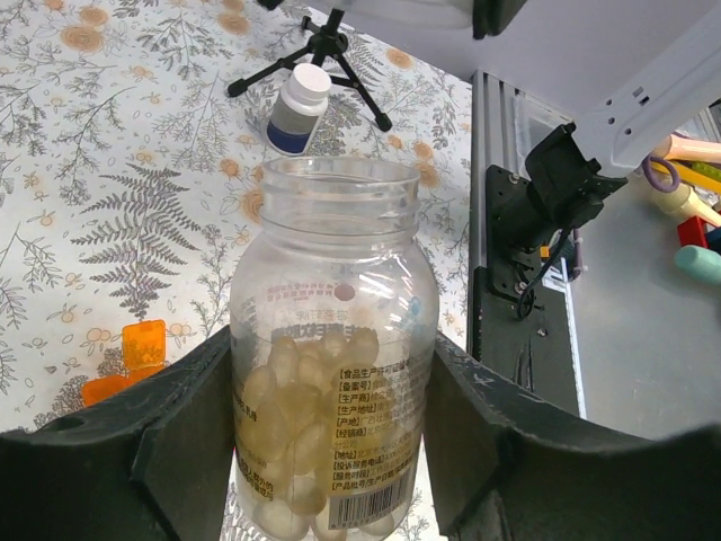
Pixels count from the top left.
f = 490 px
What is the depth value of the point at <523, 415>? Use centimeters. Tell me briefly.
Estimated at 8.2 centimetres.
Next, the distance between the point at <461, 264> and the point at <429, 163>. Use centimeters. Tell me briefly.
14.5 centimetres
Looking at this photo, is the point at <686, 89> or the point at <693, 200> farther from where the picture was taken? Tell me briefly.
The point at <693, 200>, by depth.
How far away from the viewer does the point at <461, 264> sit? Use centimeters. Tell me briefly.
Close to 55.0 centimetres.
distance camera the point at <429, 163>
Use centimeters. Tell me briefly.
Roughly 61.6 centimetres from the viewpoint.
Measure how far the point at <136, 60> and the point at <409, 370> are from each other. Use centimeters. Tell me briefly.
About 53.0 centimetres apart.
